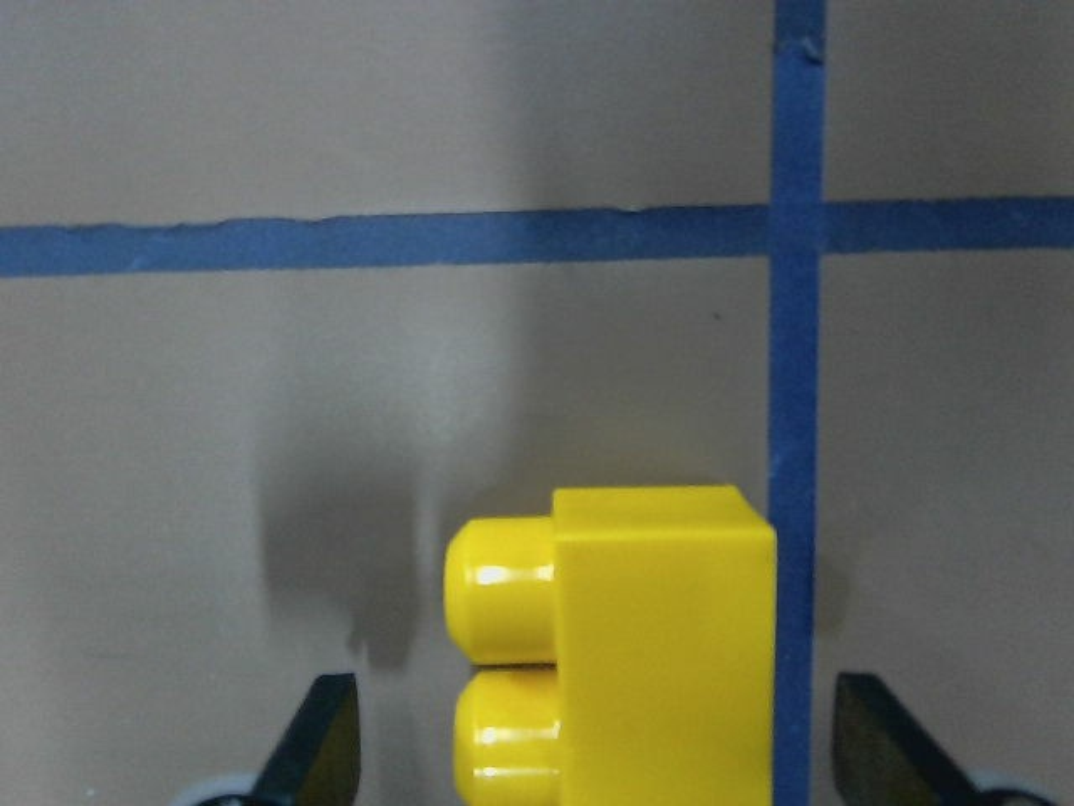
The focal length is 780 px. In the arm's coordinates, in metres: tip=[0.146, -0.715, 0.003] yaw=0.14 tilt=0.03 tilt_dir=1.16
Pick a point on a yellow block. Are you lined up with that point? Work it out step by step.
Yellow block: pixel (640, 588)
Going straight down, the gripper lands at: (601, 685)
Error right in the image ≈ 0.005 m
Error up in the image ≈ 0.029 m
Image right, in the arm's axes = (cos(yaw), sin(yaw)) = (cos(0.14), sin(0.14)) = (0.990, 0.140)
Image up, in the arm's axes = (-sin(yaw), cos(yaw)) = (-0.140, 0.990)
Move = error right × image right + error up × image up = 0.005 × (0.990, 0.140) + 0.029 × (-0.140, 0.990) = (0.001, 0.029) m
New position = tip + move = (0.146, -0.715) + (0.001, 0.029) = (0.147, -0.686) m
Length of the move = √(0.001² + 0.029²) = 0.029 m
Lined up (within 0.02 m)? 0.029 ≥ 0.02, so no
